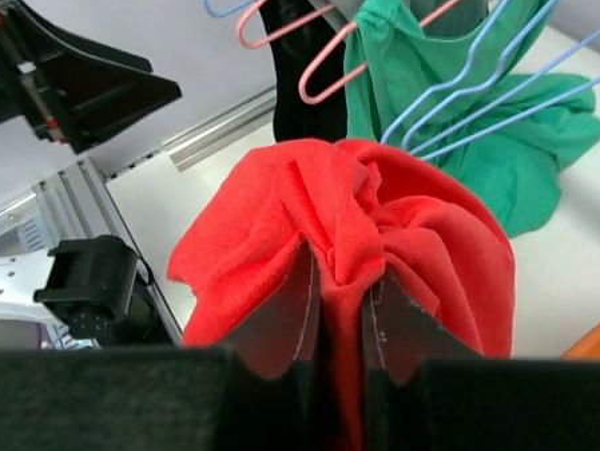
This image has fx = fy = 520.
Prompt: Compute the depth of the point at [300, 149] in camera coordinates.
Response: Around 14.6 cm.

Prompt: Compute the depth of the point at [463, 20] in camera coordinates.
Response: Around 54.9 cm.

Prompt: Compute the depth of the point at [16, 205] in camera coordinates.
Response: Around 78.3 cm.

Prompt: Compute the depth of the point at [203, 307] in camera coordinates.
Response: Around 14.1 cm.

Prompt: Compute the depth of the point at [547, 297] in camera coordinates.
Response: Around 54.6 cm.

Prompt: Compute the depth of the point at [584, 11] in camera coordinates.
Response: Around 73.7 cm.

